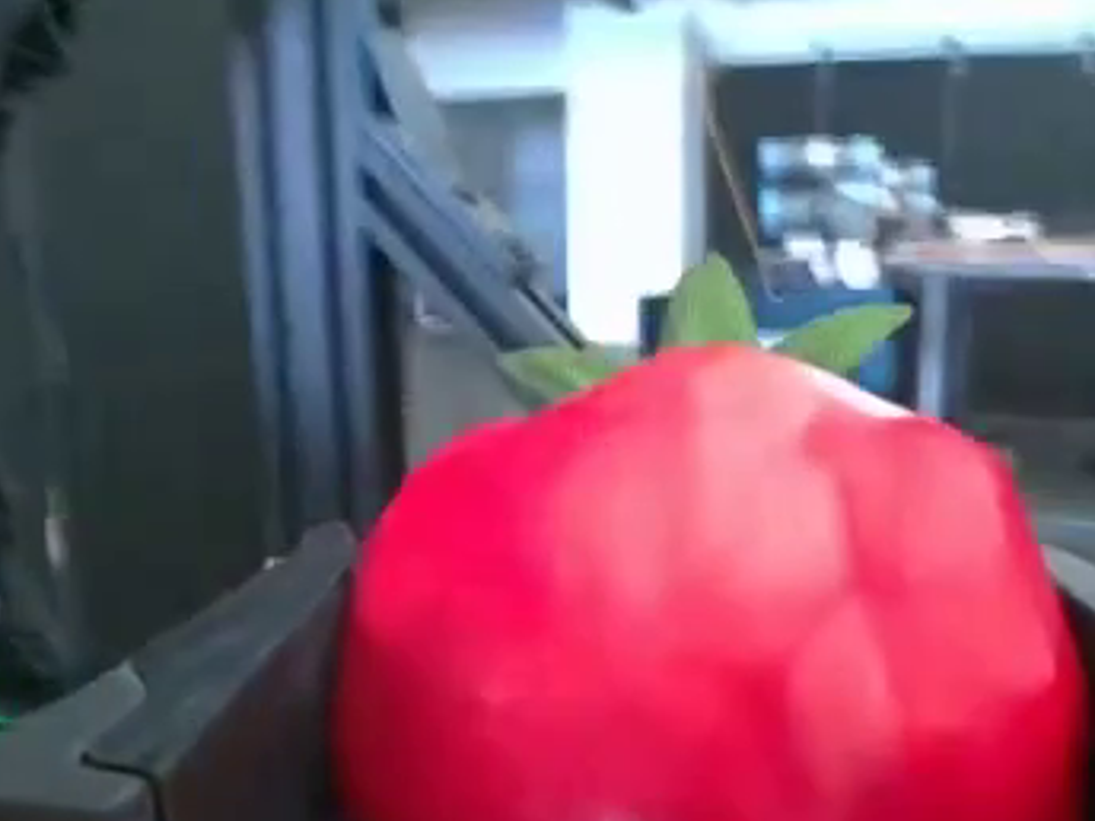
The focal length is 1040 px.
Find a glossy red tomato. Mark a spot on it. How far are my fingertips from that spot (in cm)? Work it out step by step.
Where the fingertips would meet: pixel (712, 589), depth ≈ 10.9 cm
Glossy red tomato: pixel (714, 688), depth ≈ 7.8 cm
Ahead = object depth - fingertip depth = 7.8 - 10.9 = -3.1 cm
Right of the fingertips ≈ -0.3 cm
Down from the fingertips ≈ 0.2 cm
Distance = √(ahead² + right² + down²) = √((-3.1)² + (-0.3)² + 0.2²) = 3.1 cm
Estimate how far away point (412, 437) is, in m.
0.311
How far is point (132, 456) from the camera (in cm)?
210.4
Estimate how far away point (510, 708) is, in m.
0.081
